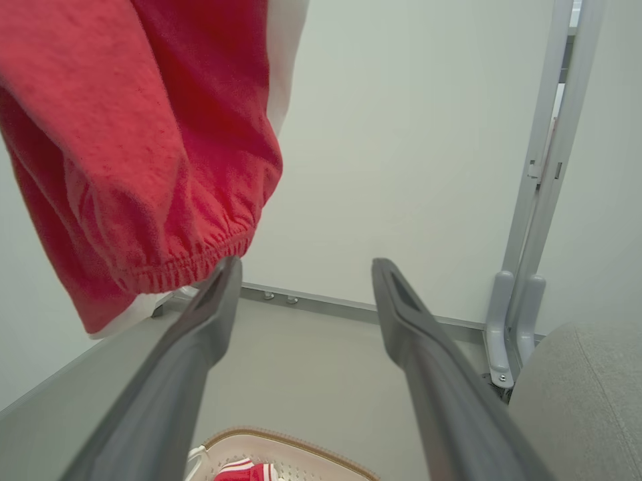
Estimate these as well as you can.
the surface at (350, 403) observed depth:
734 millimeters.
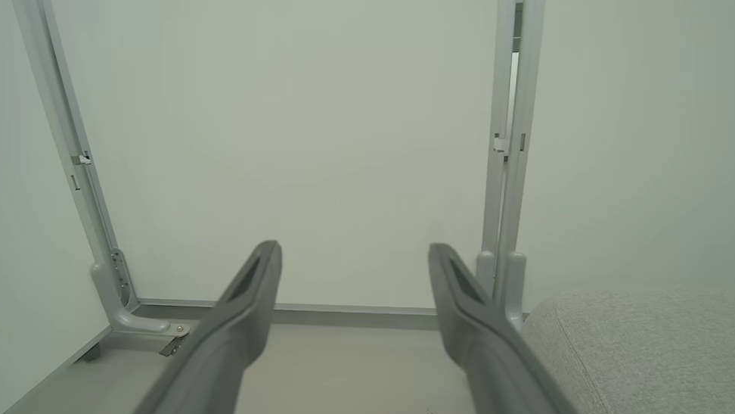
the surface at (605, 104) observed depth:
742 millimeters.
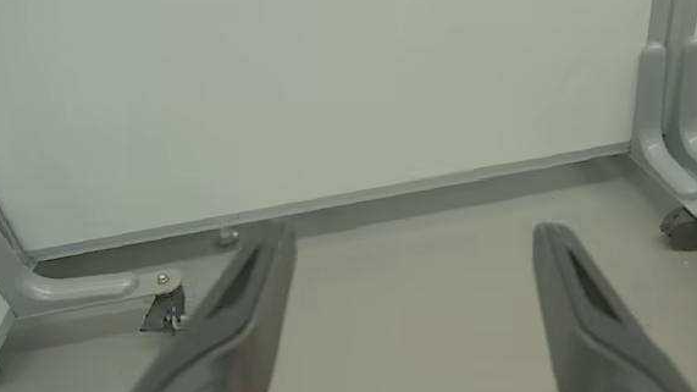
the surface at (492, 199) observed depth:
966 millimeters.
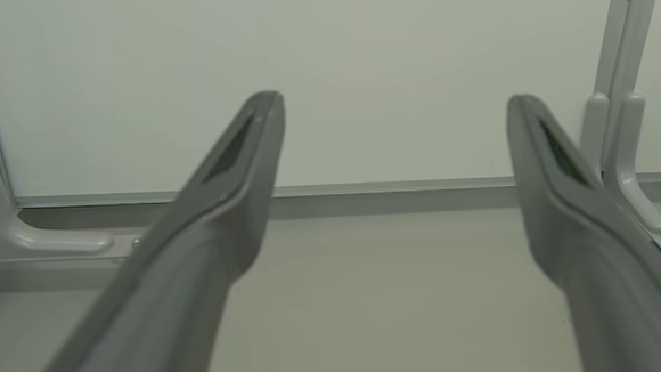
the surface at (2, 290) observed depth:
875 millimeters.
